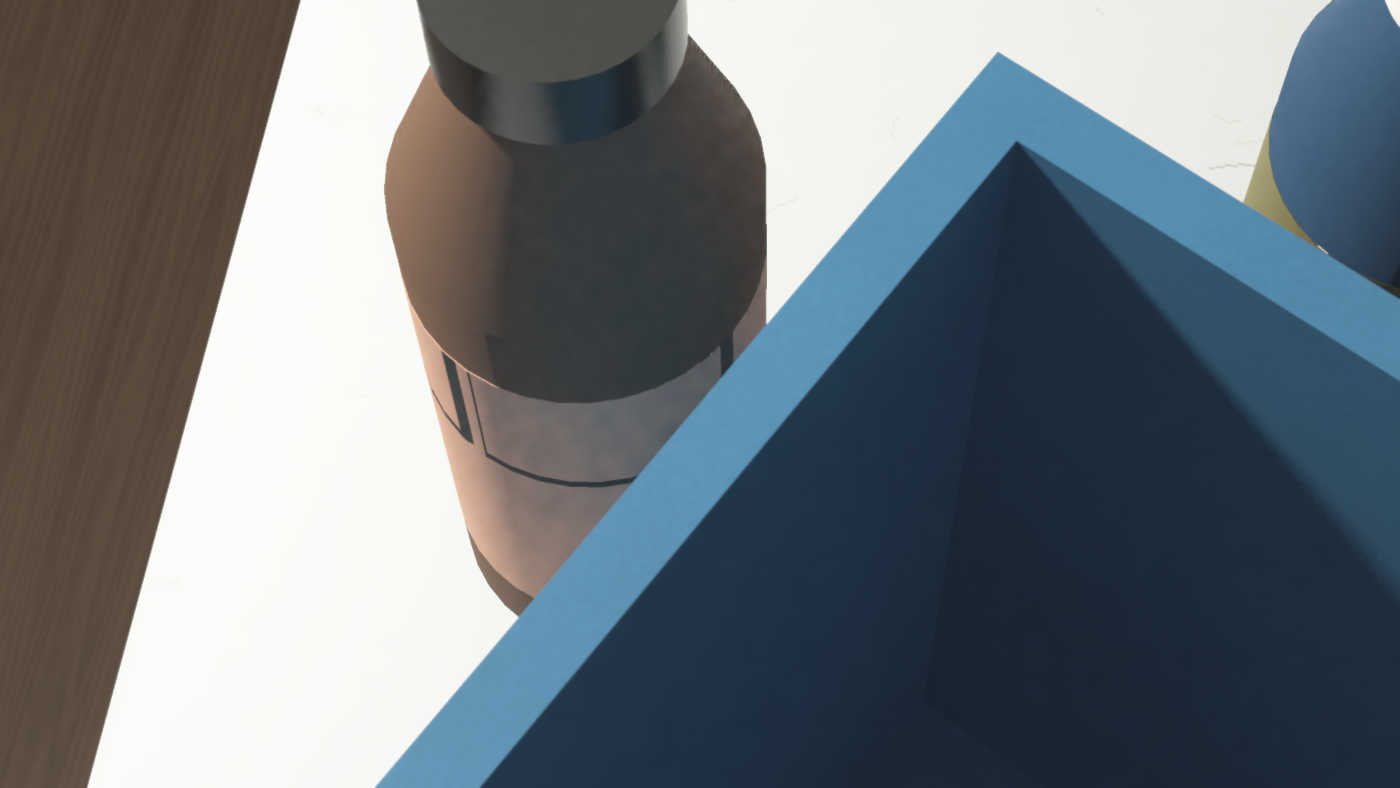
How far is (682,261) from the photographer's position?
0.320 metres

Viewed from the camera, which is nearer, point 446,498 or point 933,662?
point 933,662

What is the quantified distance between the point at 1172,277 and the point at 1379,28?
0.278 ft

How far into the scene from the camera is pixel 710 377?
34.5 cm

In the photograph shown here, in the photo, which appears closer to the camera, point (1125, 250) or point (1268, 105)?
point (1125, 250)

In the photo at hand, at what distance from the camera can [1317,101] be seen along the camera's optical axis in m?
0.343

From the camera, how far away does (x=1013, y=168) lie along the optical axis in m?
0.265

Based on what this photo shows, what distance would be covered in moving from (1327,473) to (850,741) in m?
0.122

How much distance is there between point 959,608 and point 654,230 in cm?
8.5

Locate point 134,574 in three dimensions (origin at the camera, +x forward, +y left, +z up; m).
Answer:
(1.389, 0.295, -0.094)

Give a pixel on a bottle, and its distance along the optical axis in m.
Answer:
[570, 256], 0.313 m

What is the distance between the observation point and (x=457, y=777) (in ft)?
0.765

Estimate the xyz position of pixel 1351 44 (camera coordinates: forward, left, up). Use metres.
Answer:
(0.335, -0.082, 0.044)

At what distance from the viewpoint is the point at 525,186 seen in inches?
12.05

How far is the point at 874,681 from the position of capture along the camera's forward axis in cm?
36.6

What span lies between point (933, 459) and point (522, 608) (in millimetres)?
118

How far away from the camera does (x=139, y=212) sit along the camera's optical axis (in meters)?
1.483

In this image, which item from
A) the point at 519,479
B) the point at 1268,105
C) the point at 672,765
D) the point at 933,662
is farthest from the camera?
the point at 1268,105
